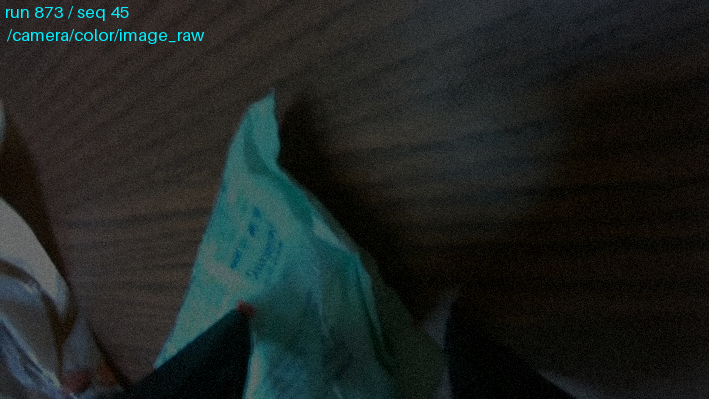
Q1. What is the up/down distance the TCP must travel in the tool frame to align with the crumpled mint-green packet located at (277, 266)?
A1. up 1.9 centimetres

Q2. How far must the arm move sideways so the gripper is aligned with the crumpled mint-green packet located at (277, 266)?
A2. left 1.8 centimetres

